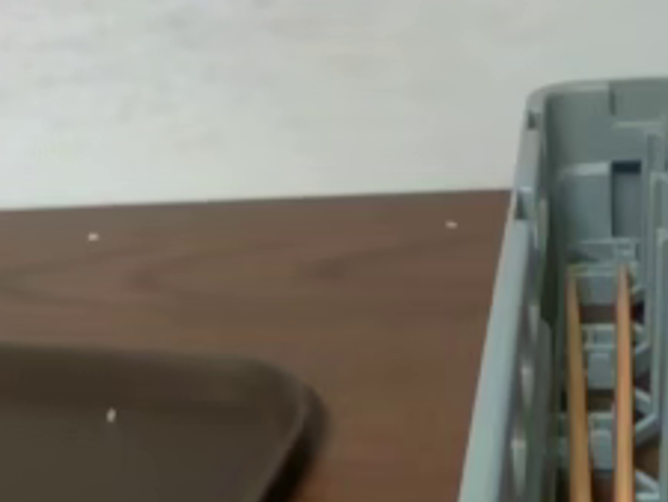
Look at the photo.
more distant of the spot at (351, 164) / the spot at (645, 251): spot at (351, 164)
sensor-to-spot at (559, 16) distance (centimeters): 56.2
the spot at (93, 40) depth estimate (centimeters): 63.2
camera range to the spot at (544, 188) (centimeters): 42.5
the spot at (485, 170) depth value (centimeters): 61.4
the spot at (10, 340) depth value (centimeters): 52.9
